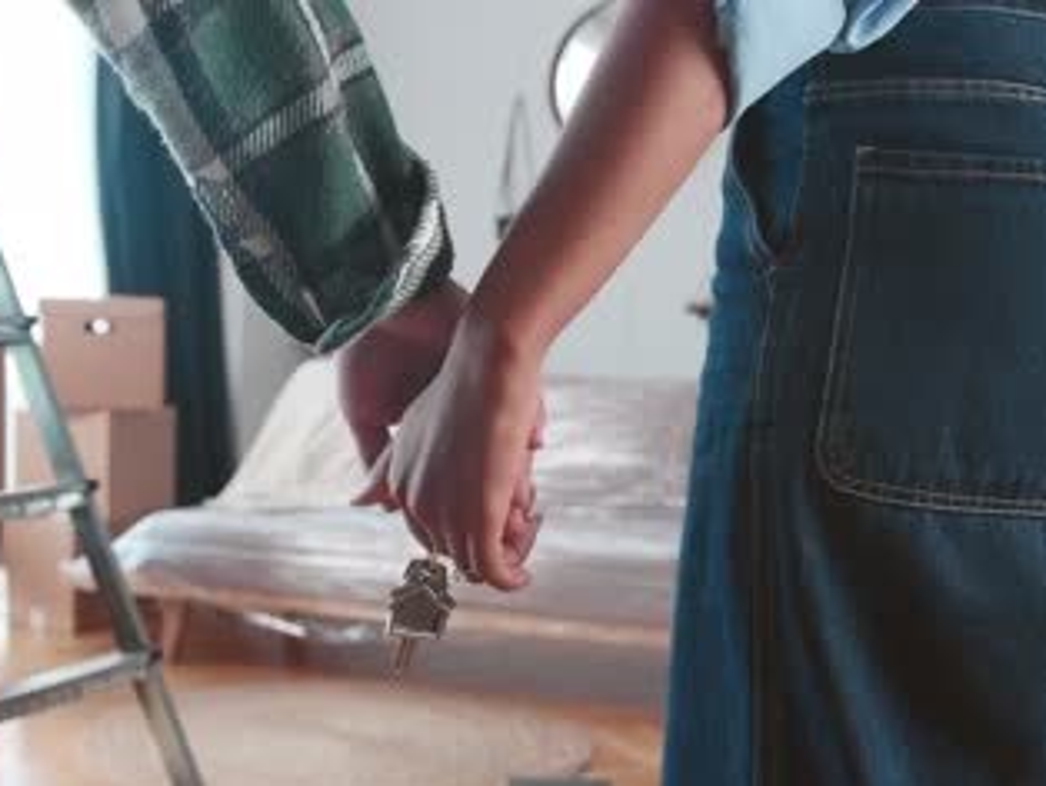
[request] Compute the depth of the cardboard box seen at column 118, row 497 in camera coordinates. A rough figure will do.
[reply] 498cm
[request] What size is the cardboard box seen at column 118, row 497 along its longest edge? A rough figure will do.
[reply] 51cm
